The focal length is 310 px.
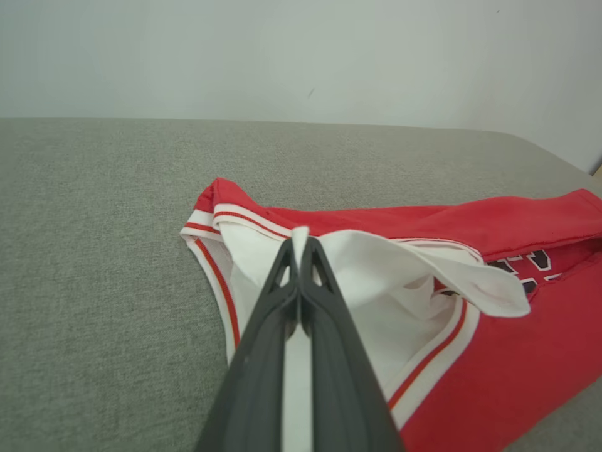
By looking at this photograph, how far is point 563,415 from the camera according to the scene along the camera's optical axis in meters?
0.168

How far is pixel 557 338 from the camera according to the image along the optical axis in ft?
0.652

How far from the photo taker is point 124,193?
0.684 ft

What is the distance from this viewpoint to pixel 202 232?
0.606 feet

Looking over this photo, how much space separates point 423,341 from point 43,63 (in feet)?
1.749

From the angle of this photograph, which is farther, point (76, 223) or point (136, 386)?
point (76, 223)

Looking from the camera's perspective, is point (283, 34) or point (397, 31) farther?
point (397, 31)

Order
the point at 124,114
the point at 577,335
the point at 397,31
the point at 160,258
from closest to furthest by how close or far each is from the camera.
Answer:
the point at 160,258
the point at 577,335
the point at 124,114
the point at 397,31

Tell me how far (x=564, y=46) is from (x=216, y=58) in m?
0.804

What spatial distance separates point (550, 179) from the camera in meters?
0.396

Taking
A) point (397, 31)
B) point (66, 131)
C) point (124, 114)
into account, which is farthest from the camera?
point (397, 31)

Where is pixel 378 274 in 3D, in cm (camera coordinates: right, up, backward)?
(3.5, -2.2, -14.4)

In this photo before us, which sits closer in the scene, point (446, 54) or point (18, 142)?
point (18, 142)

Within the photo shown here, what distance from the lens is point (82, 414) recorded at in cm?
11.5

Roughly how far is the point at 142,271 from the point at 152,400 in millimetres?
67

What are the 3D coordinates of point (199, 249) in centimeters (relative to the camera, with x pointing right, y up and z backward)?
(-6.2, -1.4, -18.1)

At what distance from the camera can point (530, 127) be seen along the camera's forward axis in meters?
0.832

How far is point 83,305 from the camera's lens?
0.470 feet

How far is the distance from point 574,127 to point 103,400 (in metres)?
1.206

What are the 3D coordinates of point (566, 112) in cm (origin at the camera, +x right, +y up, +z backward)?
(73.8, 31.6, -83.1)

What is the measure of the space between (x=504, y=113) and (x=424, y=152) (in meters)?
0.565

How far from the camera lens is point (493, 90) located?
0.713 meters

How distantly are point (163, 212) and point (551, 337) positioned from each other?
26.7 centimetres
